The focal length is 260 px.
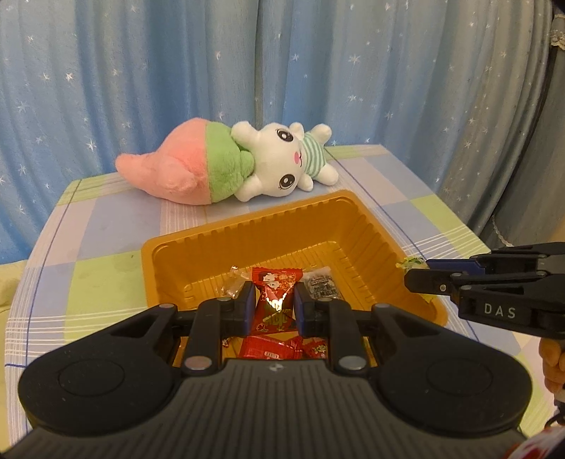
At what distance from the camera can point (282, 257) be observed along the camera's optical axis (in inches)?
13.66

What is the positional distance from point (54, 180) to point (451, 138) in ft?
3.942

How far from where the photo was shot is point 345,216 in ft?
1.135

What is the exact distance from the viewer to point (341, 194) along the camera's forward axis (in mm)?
341

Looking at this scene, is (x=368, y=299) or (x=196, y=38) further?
(x=196, y=38)

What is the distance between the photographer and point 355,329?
3.05 inches

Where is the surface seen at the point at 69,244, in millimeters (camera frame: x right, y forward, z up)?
(-355, 348, -35)

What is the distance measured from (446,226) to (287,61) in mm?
484

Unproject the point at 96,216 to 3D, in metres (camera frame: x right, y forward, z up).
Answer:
(-0.330, 0.403, 0.014)

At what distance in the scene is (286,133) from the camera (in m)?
0.410

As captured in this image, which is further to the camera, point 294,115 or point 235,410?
point 294,115

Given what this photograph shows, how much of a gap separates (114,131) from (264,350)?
56.6cm

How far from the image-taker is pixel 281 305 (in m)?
0.142

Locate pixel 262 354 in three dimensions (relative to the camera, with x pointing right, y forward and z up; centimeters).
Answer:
(-1.3, 22.8, -12.3)

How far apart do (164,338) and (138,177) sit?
0.398m

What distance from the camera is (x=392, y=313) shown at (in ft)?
0.282

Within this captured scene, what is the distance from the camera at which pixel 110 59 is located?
1.272ft

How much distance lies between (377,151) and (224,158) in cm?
41.8

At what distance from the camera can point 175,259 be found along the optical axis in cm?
28.5

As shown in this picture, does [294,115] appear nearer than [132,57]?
No

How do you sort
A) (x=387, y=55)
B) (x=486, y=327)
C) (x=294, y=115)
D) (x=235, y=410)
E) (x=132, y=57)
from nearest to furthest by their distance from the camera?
(x=235, y=410), (x=486, y=327), (x=132, y=57), (x=387, y=55), (x=294, y=115)

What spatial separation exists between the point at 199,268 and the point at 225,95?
14.27 inches

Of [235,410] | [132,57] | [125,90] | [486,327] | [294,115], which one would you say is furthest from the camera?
[294,115]
